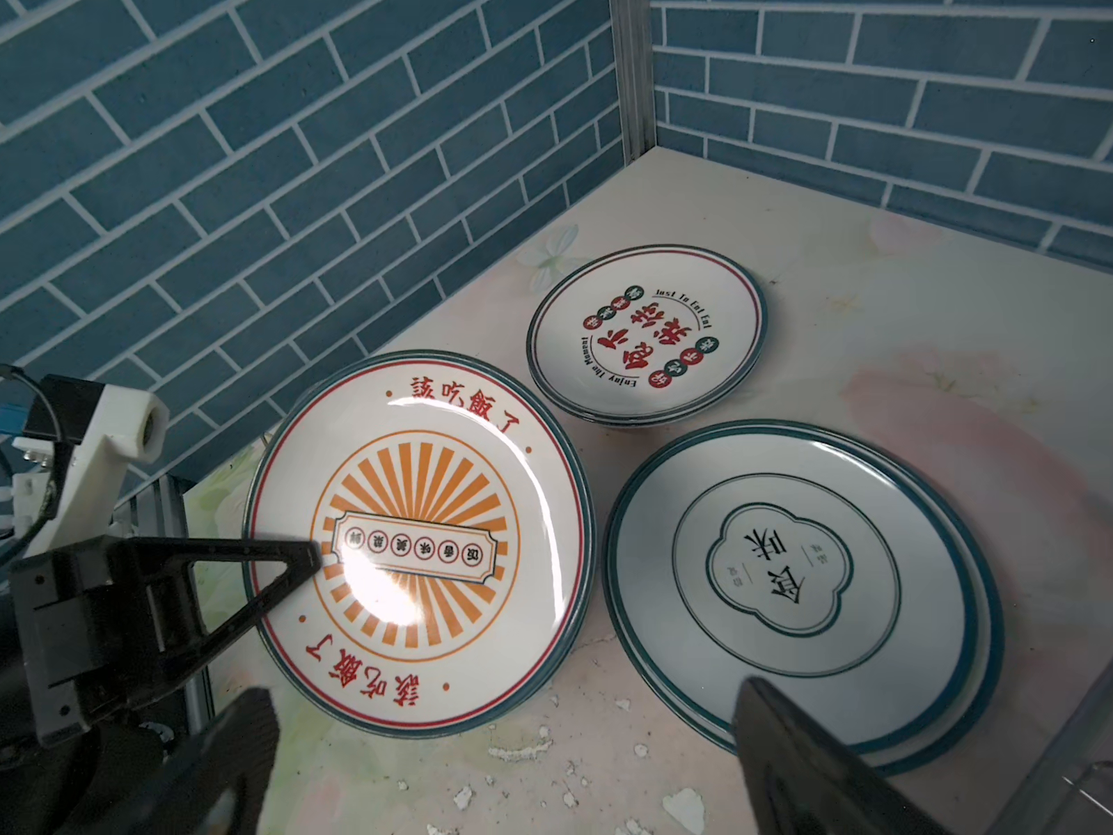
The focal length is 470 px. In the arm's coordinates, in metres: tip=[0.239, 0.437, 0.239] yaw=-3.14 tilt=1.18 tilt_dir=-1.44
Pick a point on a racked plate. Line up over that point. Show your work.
Racked plate: pixel (419, 465)
Spot straight below the gripper: (615, 799)
Error right in the image ≈ -0.067 m
Error up in the image ≈ 0.131 m
Image right, in the arm's axes = (cos(yaw), sin(yaw)) = (cos(-3.14), sin(-3.14)) = (-1.000, -0.002)
Image up, in the arm's axes = (-sin(yaw), cos(yaw)) = (0.002, -1.000)
Move = error right × image right + error up × image up = -0.067 × (-1.000, -0.002) + 0.131 × (0.002, -1.000) = (0.067, -0.131) m
Target = tip + move = (0.239, 0.437) + (0.067, -0.131) = (0.306, 0.306) m
Distance to move = √(0.067² + (-0.131)²) = 0.147 m
Lined up already (within 0.02 m)? 0.147 ≥ 0.02, so no
